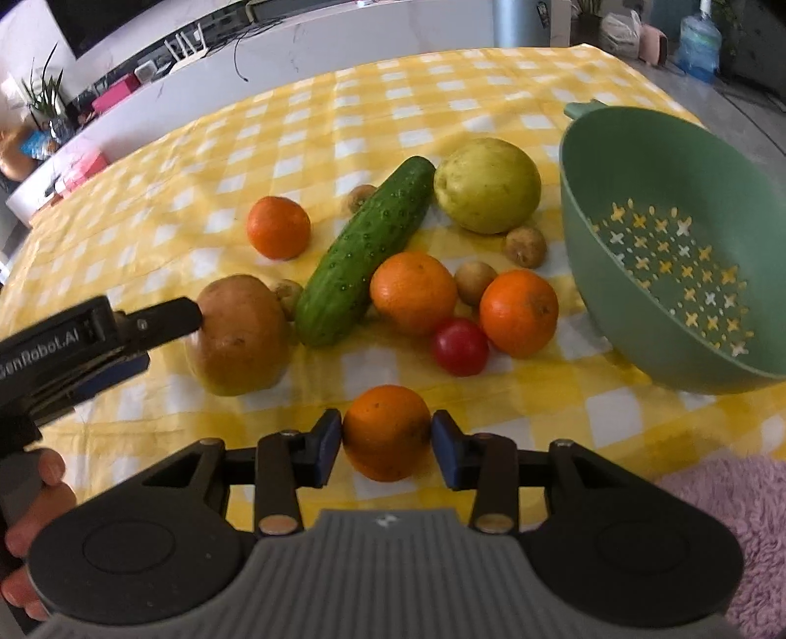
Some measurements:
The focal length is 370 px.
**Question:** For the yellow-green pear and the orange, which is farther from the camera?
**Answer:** the yellow-green pear

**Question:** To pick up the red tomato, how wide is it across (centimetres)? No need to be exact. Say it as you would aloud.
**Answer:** three centimetres

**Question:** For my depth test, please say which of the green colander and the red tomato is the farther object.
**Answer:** the green colander

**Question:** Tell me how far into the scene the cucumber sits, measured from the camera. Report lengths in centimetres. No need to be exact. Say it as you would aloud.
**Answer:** twenty centimetres

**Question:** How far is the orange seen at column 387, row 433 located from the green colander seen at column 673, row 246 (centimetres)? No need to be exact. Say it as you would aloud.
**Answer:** twenty-five centimetres

